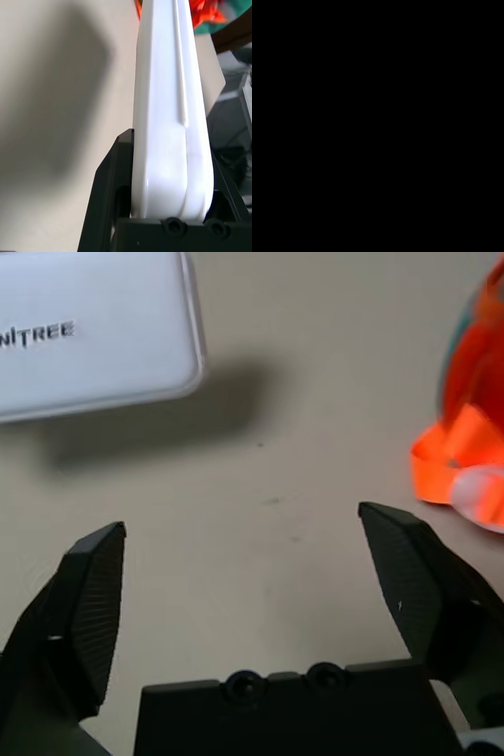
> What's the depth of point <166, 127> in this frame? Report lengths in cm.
8
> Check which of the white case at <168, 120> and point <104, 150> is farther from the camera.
point <104, 150>
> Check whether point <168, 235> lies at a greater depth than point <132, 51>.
no
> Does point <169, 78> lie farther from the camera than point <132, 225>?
yes
